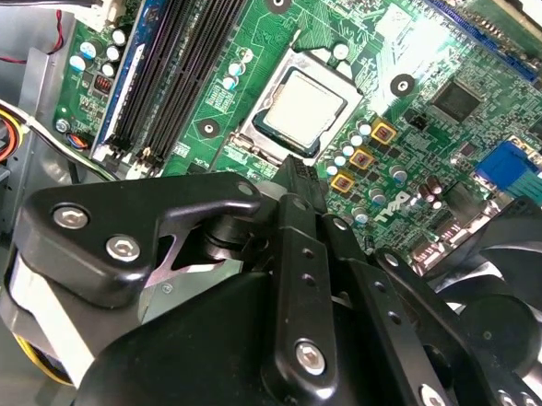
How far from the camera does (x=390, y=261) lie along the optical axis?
0.398 feet

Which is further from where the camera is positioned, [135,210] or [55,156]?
[55,156]

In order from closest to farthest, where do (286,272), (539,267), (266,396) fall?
(266,396) → (286,272) → (539,267)

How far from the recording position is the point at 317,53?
0.181 metres

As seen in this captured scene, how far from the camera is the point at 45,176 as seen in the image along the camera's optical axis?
24.4cm

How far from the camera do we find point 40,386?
21.1 cm

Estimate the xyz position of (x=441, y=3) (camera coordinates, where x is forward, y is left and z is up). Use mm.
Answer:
(155, -73, 85)

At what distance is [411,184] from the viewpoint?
0.727 feet

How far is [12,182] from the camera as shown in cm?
24.0

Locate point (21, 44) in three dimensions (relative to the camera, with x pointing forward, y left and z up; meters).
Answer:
(0.198, 0.138, 0.088)

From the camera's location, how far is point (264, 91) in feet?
0.621

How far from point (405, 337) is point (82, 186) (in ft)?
0.262

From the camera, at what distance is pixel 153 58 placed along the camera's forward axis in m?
0.182

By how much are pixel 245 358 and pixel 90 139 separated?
189 mm

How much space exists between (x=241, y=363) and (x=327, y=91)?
153mm

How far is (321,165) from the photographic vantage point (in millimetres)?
217

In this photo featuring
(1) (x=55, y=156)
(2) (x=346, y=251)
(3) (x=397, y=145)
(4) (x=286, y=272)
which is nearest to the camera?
(4) (x=286, y=272)

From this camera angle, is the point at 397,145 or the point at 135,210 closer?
the point at 135,210

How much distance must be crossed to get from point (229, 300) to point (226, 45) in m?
0.146

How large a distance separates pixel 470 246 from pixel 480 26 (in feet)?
0.323

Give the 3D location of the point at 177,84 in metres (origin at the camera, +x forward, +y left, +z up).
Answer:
(0.190, 0.049, 0.062)

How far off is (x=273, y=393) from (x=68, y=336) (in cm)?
3.9
